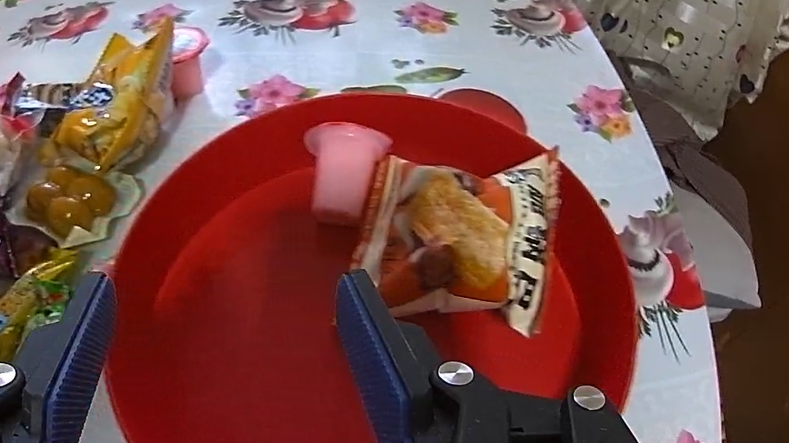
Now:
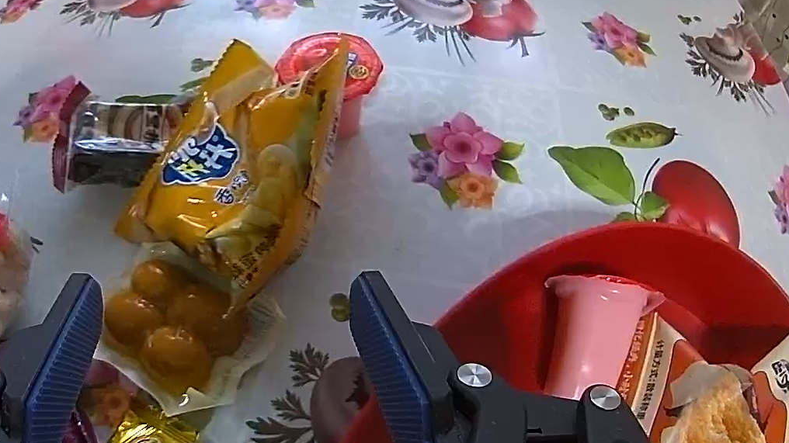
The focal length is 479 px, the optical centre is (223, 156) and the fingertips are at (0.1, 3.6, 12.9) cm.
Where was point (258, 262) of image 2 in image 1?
[115, 143]
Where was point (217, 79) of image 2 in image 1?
[104, 58]
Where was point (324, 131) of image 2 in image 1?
[157, 68]
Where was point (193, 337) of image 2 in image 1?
[80, 201]
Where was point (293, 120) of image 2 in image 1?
[136, 62]
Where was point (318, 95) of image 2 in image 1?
[154, 50]
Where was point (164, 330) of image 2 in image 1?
[62, 197]
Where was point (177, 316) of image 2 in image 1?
[72, 192]
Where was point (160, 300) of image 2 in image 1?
[62, 183]
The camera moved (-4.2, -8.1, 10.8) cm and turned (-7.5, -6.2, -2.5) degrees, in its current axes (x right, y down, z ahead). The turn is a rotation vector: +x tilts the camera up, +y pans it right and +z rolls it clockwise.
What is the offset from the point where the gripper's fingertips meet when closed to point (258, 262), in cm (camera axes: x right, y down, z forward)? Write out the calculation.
In image 1: (115, 143)
Lens distortion: small
Without the rotation = (115, 143) rotated by (7.5, 6.2, 2.5) degrees = (169, 77)
Shift in y = 77 − 262 = -185 px
Pixels from centre = 77 − 156 = -79 px
Depth = (focal length × move down − pixels from centre × move ahead) ÷ shift = (479 × (-8.1) − (-79) × 10.8) ÷ (-185) = (-3879.9 − (-853.2)) ÷ (-185) = -3026.7 ÷ (-185) = 16.4 cm
Right of the camera = (x − centre x) × depth ÷ focal length = (258 − 223) × 16.4 ÷ 479 = 1.2 cm
Down from the camera = (y − centre y) × depth ÷ focal length = (262 − 156) × 16.4 ÷ 479 = 3.6 cm
Offset = (right, down, depth) − fingertips = (1.2, 3.6, 16.4) − (0.1, 3.6, 12.9) = (1.1, 0.0, 3.5) cm
Between the fingers? no
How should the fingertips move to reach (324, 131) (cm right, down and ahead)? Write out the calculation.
In image 1: (157, 68)
Lens distortion: small
Without the rotation = (157, 68) rotated by (7.5, 6.2, 2.5) degrees = (213, 0)
Shift in y = 0 − 131 = -131 px
Pixels from centre = 0 − 156 = -156 px
Depth = (focal length × move down − pixels from centre × move ahead) ÷ shift = (479 × (-8.1) − (-156) × 10.8) ÷ (-131) = (-3879.9 − (-1684.8)) ÷ (-131) = -2195.1 ÷ (-131) = 16.8 cm
Right of the camera = (x − centre x) × depth ÷ focal length = (324 − 223) × 16.8 ÷ 479 = 3.5 cm
Down from the camera = (y − centre y) × depth ÷ focal length = (131 − 156) × 16.8 ÷ 479 = -0.9 cm
Offset = (right, down, depth) − fingertips = (3.5, -0.9, 16.8) − (0.1, 3.6, 12.9) = (3.4, -4.5, 3.9) cm
Between the fingers? no
